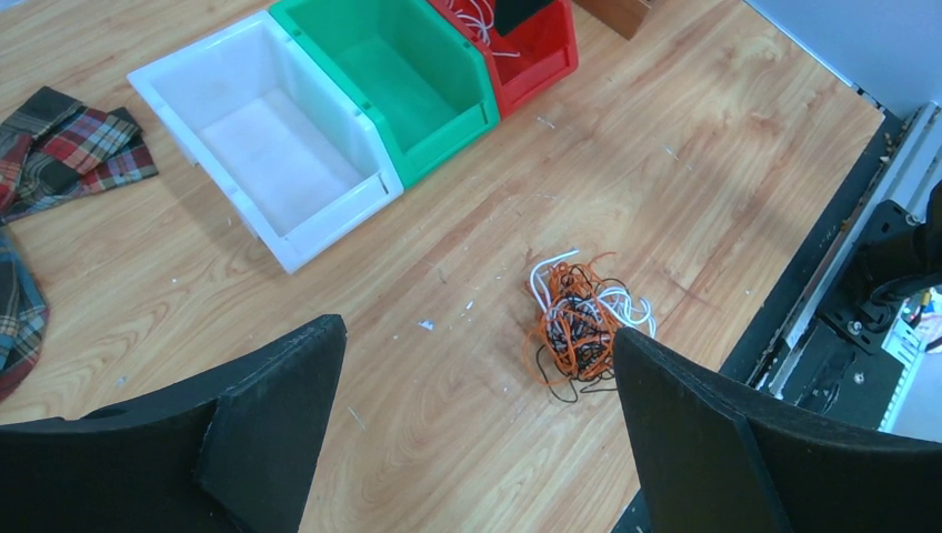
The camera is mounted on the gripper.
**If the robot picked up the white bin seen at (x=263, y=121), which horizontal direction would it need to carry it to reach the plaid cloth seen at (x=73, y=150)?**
left

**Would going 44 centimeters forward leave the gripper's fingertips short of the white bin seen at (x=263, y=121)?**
no

